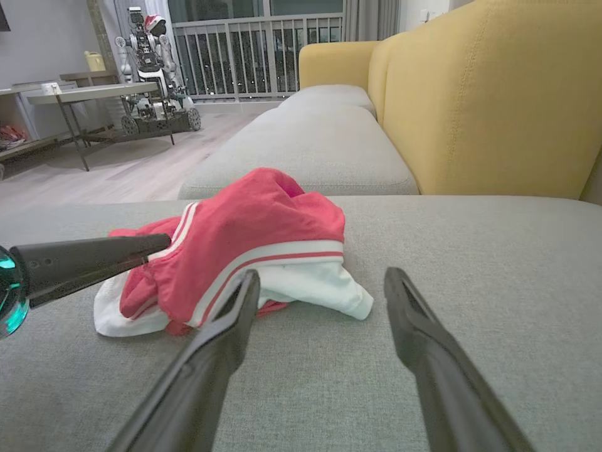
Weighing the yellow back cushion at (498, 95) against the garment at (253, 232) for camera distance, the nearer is the garment.
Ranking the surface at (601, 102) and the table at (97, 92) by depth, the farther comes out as the table at (97, 92).
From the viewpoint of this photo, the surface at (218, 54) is 159.5 inches away.
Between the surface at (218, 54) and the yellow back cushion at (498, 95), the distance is 165.9 inches.
